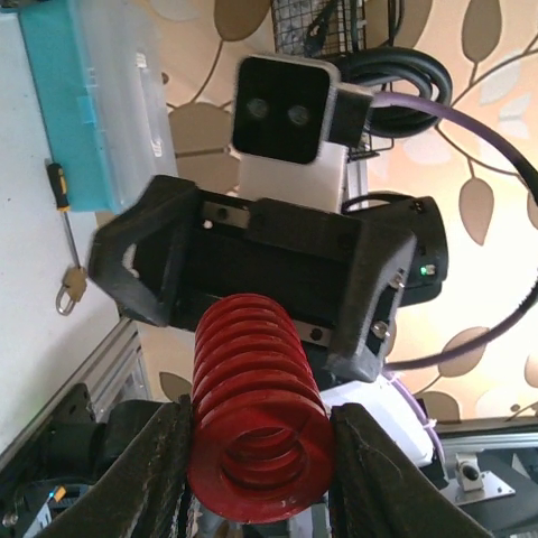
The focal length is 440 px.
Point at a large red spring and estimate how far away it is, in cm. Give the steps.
Location: (261, 465)
Edge pixels: (194, 405), (325, 413)
Size in the image = √((325 − 194)² + (413 − 405)²) = 131 px
Actual size ≈ 2.6 cm
Distance from the camera = focal length × actual size ÷ size in the image = 440 × 2.6 ÷ 131 = 8.7 cm
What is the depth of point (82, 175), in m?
0.568
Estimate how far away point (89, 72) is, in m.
0.528
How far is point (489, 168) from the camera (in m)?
0.674
